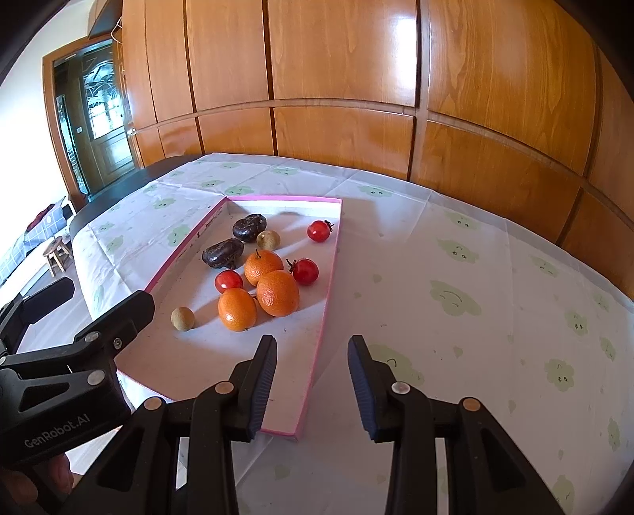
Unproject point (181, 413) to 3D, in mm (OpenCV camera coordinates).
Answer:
(-45, 47, 66)

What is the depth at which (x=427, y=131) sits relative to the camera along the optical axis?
1.272 feet

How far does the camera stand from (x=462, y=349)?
0.648 ft

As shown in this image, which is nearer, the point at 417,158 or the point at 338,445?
the point at 338,445

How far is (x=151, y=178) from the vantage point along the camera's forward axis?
0.63 m

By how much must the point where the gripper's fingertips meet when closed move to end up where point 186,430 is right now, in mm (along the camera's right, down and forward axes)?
(-44, 16, -67)

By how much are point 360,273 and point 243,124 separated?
63.2 cm

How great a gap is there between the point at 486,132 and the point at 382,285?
386 millimetres

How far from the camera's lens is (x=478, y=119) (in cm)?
30.5

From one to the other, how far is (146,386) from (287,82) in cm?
65.7

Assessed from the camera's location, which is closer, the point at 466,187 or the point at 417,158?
the point at 466,187

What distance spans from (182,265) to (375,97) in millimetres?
479

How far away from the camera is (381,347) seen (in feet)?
0.68

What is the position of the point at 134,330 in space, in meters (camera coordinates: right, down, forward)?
(-0.085, 0.026, 0.092)

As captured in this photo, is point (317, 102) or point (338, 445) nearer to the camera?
point (338, 445)

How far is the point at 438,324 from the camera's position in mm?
221

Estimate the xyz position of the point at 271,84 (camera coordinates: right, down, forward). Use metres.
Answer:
(-0.107, -0.506, 0.489)

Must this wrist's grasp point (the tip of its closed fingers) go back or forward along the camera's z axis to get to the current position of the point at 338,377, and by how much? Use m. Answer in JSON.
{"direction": "forward", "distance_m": 0.057}

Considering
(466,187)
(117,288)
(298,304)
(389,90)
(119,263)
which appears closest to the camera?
(298,304)

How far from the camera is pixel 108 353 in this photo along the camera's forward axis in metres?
0.07

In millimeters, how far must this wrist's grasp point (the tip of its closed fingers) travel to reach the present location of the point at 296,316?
99

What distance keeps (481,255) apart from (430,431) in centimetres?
33.4

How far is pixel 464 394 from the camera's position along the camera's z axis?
0.540 ft

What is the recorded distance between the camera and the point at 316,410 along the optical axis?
167mm

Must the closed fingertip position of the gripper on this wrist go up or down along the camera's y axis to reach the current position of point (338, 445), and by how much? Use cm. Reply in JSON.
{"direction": "down", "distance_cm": 8.6}

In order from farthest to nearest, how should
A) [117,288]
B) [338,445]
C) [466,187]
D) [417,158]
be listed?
[417,158] → [466,187] → [117,288] → [338,445]

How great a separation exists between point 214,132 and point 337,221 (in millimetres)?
671
